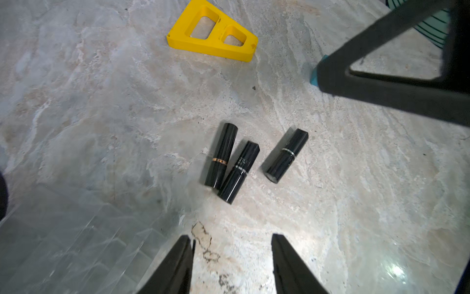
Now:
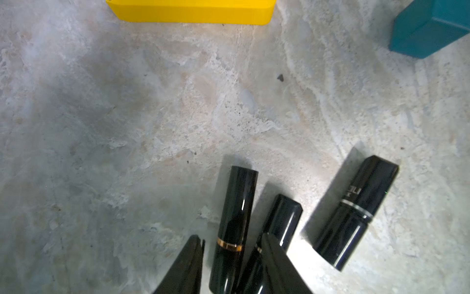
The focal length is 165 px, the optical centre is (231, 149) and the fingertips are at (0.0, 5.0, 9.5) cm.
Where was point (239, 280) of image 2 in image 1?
[222, 182]
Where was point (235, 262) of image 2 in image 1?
[222, 168]
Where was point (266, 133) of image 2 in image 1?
[244, 114]
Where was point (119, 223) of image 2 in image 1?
[152, 151]
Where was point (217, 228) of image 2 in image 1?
[212, 159]
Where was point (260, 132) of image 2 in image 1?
[240, 113]
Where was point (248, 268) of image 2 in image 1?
[228, 176]
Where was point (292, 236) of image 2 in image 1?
[253, 160]
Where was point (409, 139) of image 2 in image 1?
[319, 127]
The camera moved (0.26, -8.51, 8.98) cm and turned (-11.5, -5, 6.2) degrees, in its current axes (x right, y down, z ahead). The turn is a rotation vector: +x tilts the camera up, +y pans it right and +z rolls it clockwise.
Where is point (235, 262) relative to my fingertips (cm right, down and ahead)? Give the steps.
Same point in image 1: (222, 168)
Lens distortion: small
With the camera's turn undone = (222, 168) rotated by (11.5, 5, -6.2) degrees = (237, 135)
Disparity in y = 135 - 262 = -127 px
Pixels from centre = 135 - 149 = -14 px
Depth = (focal length * move down - pixels from centre * move ahead) / disparity = (165 * (-8.51) - (-14) * 8.98) / (-127) = (-1404.15 - (-125.72)) / (-127) = -1278.43 / (-127) = 10.1 cm
Right of the camera ≈ 0.2 cm
Down from the camera ≈ 6.5 cm
From the fingertips = (right, down, depth) - fingertips = (0.2, 6.5, 10.1) - (0.0, 5.0, 9.5) = (0.2, 1.5, 0.6) cm
Between the fingers? maybe
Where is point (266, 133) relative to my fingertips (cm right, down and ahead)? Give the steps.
Same point in image 1: (244, 114)
Lens distortion: small
With the camera's turn undone = (244, 114) rotated by (11.5, 5, -6.2) degrees = (254, 75)
Disparity in y = 75 - 133 = -58 px
Pixels from centre = 75 - 149 = -74 px
Depth = (focal length * move down - pixels from centre * move ahead) / disparity = (165 * (-8.51) - (-74) * 8.98) / (-58) = (-1404.15 - (-664.52)) / (-58) = -739.63 / (-58) = 12.8 cm
Right of the camera = (x - centre x) * depth / focal length = (266 - 231) * 12.8 / 165 = 2.7 cm
Down from the camera = (y - centre y) * depth / focal length = (133 - 149) * 12.8 / 165 = -1.2 cm
From the fingertips = (right, down, depth) - fingertips = (2.7, -1.2, 12.8) - (0.0, 5.0, 9.5) = (2.7, -6.2, 3.3) cm
Between the fingers? no
